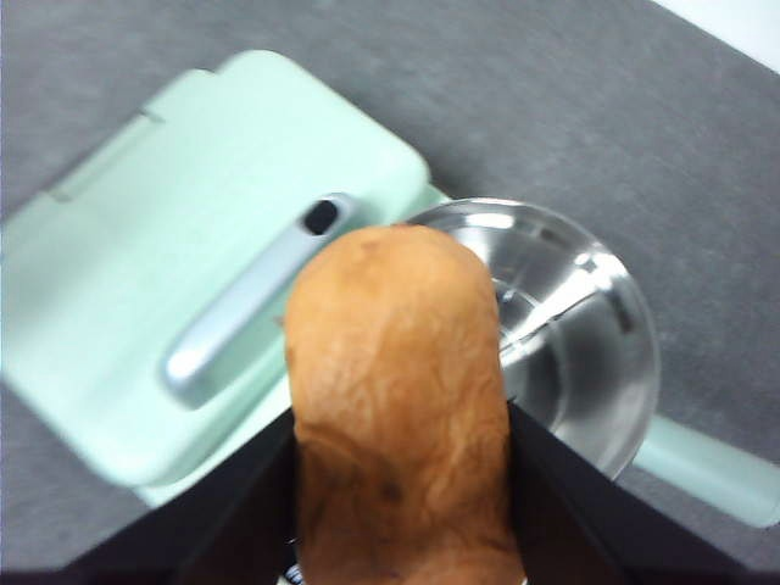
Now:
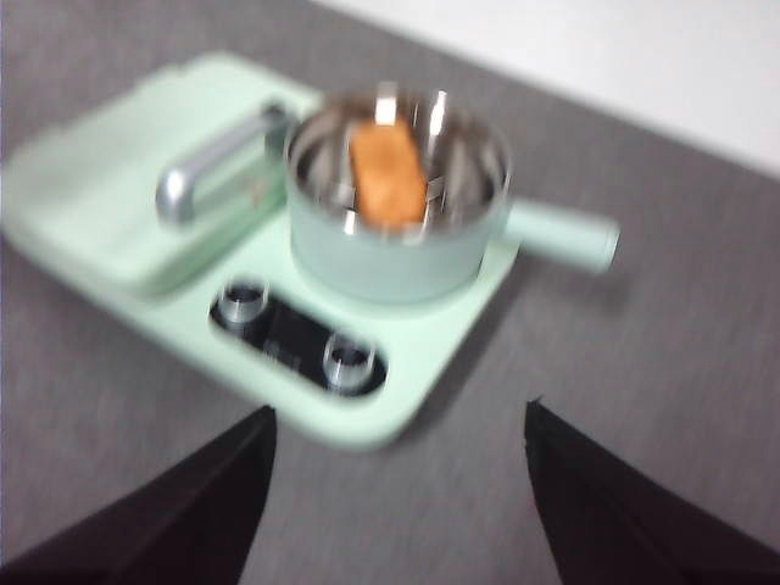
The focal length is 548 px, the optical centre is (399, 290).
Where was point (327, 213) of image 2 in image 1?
hidden
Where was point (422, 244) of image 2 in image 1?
hidden
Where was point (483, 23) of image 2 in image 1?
out of view
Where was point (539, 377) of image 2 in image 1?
hidden
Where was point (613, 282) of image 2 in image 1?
[752, 416]
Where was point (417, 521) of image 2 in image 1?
out of view
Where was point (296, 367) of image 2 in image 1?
out of view
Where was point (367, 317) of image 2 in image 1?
hidden
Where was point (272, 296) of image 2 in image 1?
hidden
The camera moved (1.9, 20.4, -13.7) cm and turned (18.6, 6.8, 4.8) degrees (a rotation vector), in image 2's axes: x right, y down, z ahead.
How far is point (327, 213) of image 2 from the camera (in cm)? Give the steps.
In image 1: hidden, so can't triangulate
Depth by eye ≈ 34.1 cm
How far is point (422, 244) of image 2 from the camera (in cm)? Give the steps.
In image 1: hidden, so can't triangulate
Depth by eye ≈ 33.9 cm
